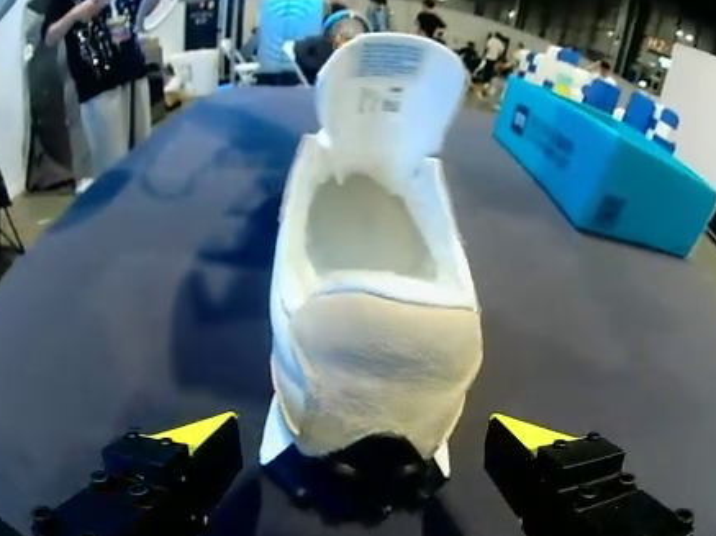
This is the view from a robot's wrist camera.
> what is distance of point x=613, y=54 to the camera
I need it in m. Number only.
4.02
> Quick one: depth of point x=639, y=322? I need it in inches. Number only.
10
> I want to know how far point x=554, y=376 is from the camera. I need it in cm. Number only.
21
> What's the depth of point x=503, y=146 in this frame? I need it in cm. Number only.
60
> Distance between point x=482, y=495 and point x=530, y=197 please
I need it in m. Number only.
0.40
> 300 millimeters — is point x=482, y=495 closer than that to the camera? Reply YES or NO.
YES
